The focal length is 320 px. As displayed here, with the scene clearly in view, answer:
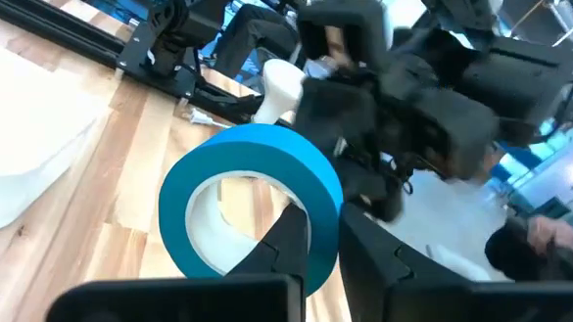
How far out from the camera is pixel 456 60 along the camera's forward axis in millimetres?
244

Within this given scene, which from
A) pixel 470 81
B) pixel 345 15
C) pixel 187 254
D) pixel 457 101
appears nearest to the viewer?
pixel 187 254

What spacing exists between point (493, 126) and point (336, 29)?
0.383 ft

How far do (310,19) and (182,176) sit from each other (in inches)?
5.35

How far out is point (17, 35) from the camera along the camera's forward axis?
45.1cm

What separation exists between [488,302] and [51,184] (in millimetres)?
387

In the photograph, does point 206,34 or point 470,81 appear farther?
point 206,34

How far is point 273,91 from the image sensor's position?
0.455 m

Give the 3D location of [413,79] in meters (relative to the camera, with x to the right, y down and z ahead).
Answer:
(0.093, -0.059, 0.227)

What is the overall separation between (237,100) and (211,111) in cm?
5.4

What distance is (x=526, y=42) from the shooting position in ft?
0.732

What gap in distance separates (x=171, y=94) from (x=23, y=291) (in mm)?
371

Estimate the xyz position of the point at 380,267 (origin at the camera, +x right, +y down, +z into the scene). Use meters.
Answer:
(0.019, 0.022, 0.063)

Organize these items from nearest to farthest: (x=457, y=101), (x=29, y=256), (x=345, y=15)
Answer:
1. (x=345, y=15)
2. (x=457, y=101)
3. (x=29, y=256)

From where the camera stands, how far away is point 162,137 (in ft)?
1.552

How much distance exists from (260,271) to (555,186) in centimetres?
536.7

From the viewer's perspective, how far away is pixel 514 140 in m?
0.222

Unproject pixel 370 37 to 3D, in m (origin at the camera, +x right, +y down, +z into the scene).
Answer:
(0.047, -0.069, 0.175)

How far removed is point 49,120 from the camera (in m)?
0.290

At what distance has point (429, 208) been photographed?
325.9 cm

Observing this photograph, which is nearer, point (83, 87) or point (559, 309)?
point (559, 309)

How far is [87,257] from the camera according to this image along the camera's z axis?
29.4cm

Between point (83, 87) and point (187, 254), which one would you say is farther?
point (83, 87)
